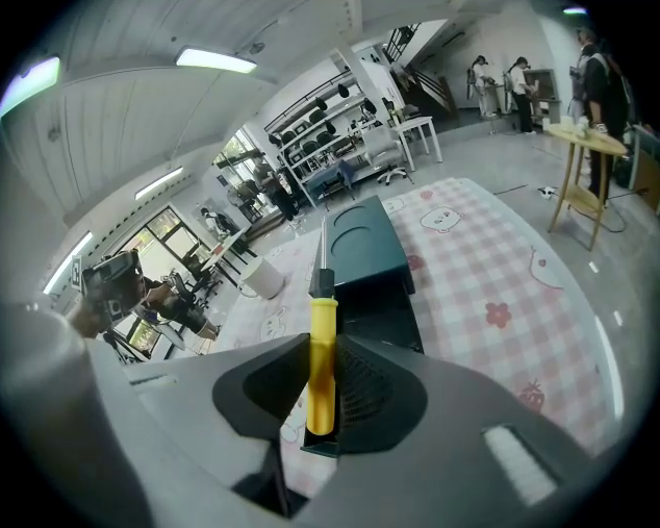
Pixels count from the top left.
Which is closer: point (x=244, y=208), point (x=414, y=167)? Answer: point (x=414, y=167)
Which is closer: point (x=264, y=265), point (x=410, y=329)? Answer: point (x=410, y=329)
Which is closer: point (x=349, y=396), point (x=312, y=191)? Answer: point (x=349, y=396)
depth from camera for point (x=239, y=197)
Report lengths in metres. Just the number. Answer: 4.79
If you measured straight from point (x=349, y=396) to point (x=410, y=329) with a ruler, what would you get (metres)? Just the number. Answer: 0.13
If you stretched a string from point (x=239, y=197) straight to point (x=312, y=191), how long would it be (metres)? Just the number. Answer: 3.81
